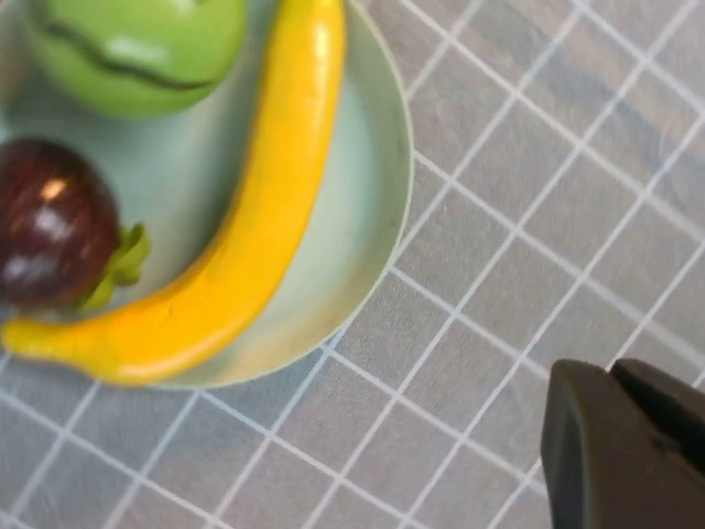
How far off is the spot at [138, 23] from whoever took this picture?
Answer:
21.0 centimetres
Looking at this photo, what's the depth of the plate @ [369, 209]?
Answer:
29.4 centimetres
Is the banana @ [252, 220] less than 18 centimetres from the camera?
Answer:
No
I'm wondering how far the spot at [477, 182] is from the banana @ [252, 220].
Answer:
10.5 centimetres
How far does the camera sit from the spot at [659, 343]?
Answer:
31.8 centimetres
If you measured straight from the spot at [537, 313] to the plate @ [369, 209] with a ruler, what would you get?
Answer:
9.3 centimetres
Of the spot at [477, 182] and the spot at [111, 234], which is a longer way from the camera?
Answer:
The spot at [477, 182]
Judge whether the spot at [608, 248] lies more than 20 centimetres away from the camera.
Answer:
Yes
